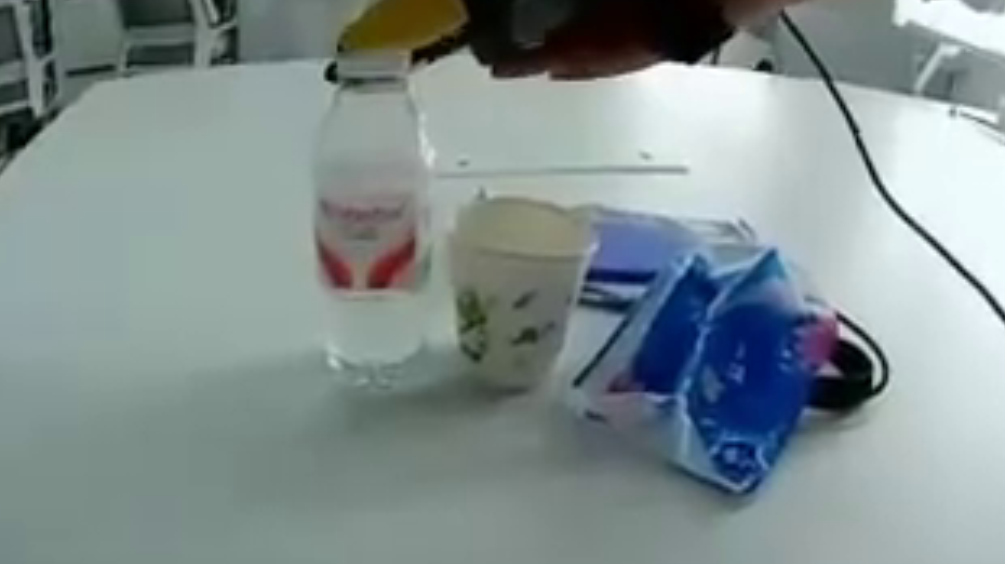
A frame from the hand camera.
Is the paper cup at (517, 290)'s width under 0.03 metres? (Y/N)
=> N
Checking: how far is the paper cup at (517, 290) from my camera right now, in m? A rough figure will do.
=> It's 0.31 metres away.
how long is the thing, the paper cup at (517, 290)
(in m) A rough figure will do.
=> I make the paper cup at (517, 290) about 0.10 metres.
